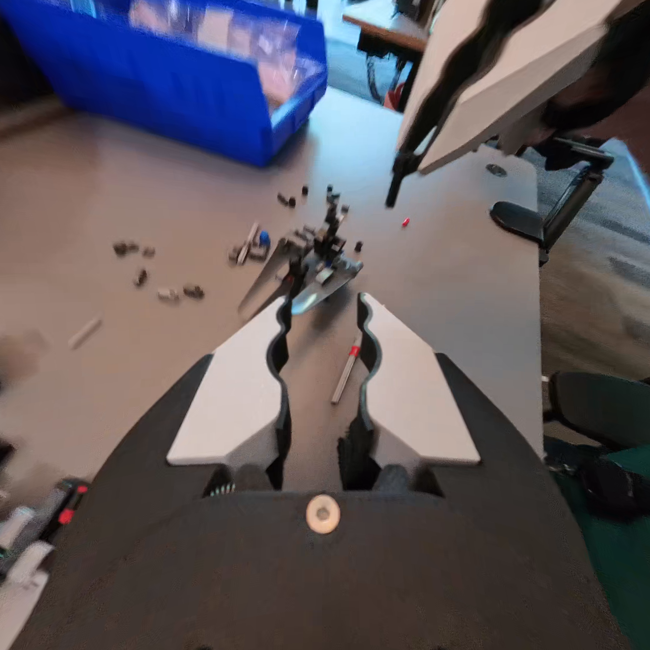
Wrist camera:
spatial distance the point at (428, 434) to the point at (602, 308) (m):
1.971
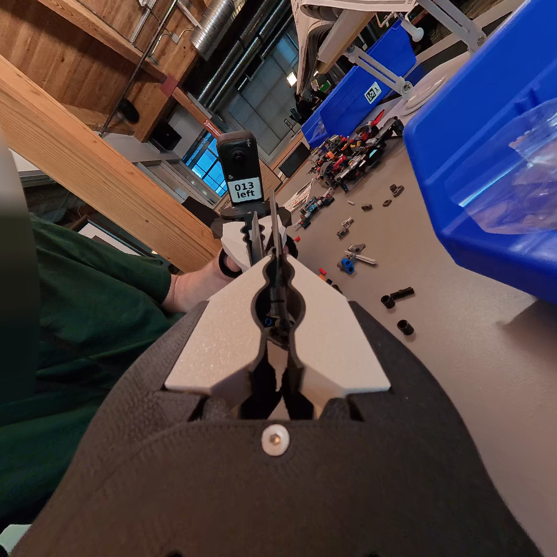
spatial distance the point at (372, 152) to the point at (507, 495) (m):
0.390
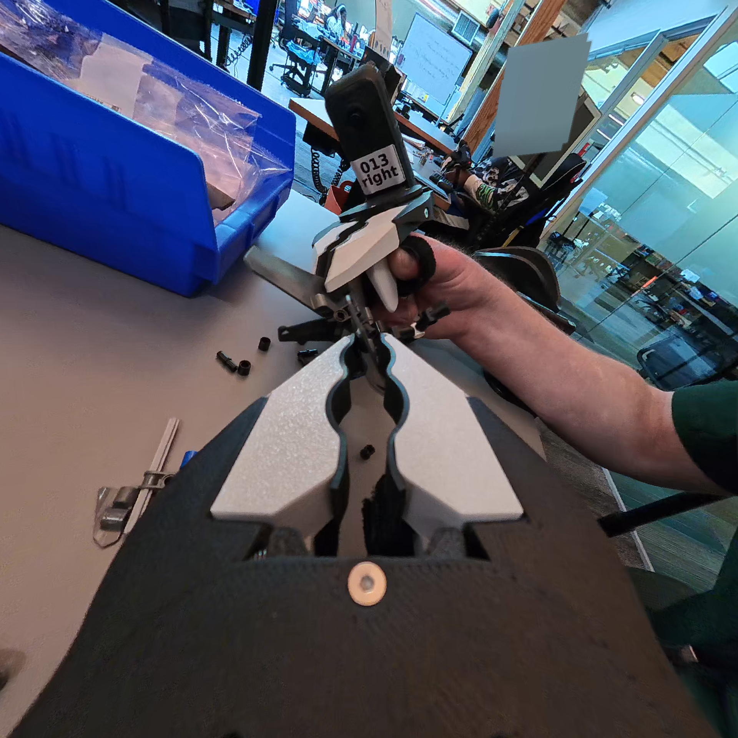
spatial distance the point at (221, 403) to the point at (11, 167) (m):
0.167
